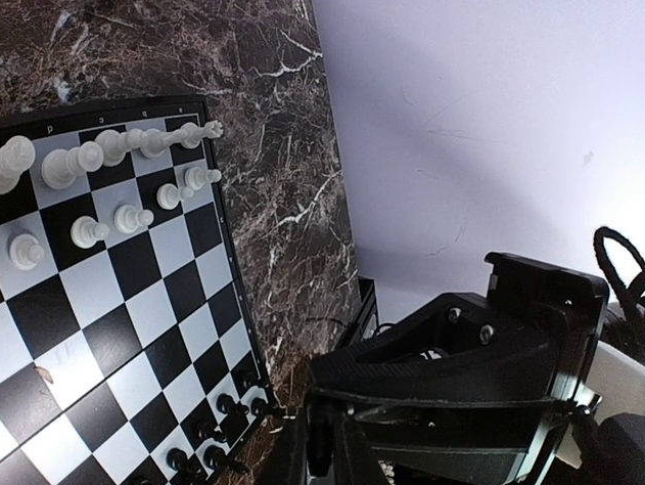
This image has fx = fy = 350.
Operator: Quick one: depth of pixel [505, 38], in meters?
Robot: 0.411
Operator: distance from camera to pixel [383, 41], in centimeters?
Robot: 47.6
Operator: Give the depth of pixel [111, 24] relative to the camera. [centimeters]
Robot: 16.4
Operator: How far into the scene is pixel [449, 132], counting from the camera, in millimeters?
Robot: 503
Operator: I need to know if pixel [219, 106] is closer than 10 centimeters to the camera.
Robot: Nope.
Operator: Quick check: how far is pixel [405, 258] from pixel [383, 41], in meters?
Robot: 0.373
